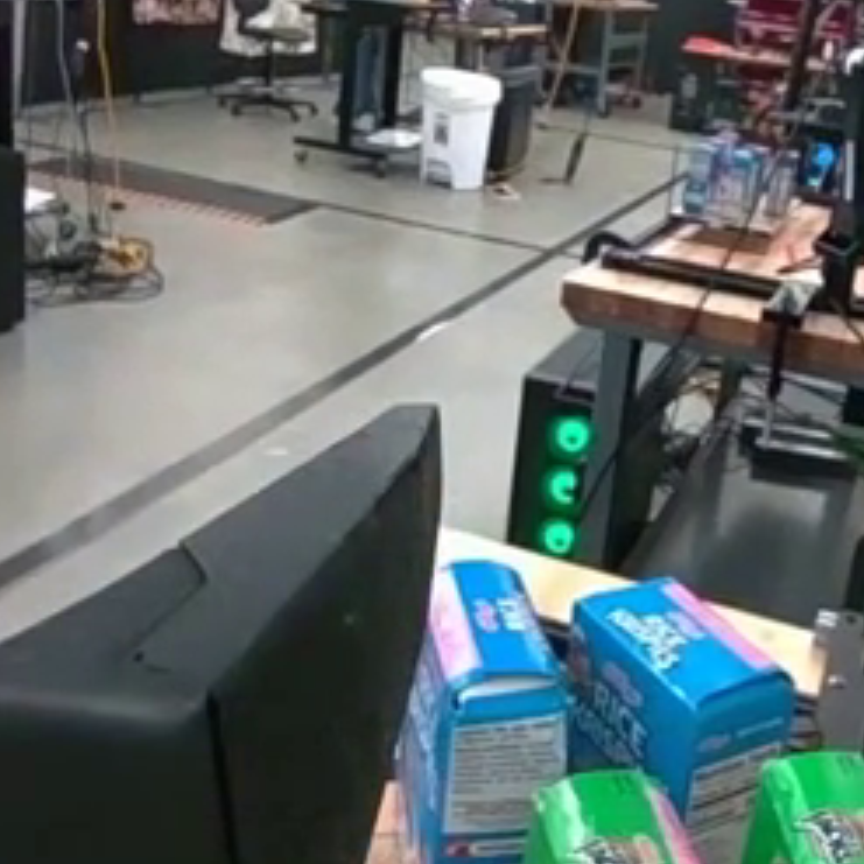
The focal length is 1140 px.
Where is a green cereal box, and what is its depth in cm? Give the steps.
Location: (606, 827)
Edges: (533, 827), (680, 827)
Size in the image = 680 - 533 = 147 px
Physical size ~ 3.8 cm
Depth = focal length * physical size / size in the image = 1140 * 3.8 / 147 = 29.5 cm
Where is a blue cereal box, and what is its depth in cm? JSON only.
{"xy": [480, 732], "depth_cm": 33.0}
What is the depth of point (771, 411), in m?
2.69
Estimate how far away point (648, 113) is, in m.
5.77
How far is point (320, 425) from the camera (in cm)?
296.1
